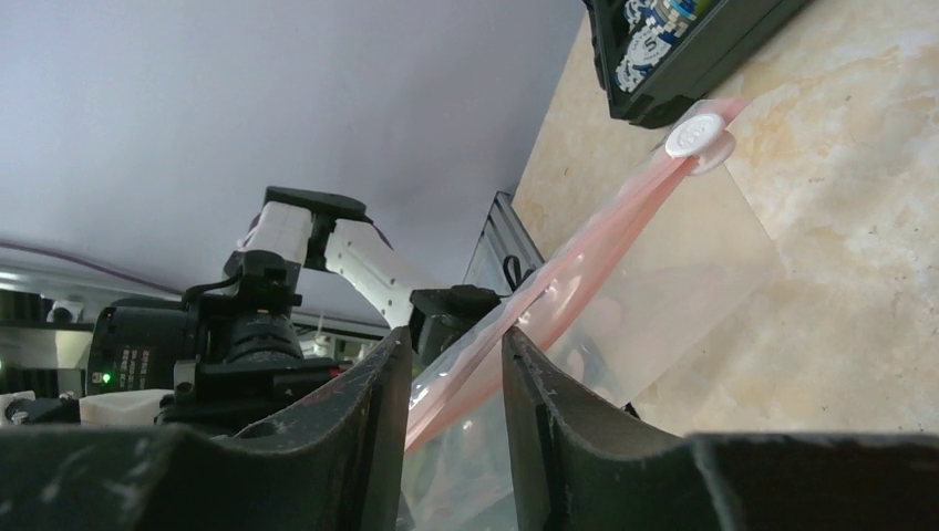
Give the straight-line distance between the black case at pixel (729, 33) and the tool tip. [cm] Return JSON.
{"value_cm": 28.6}
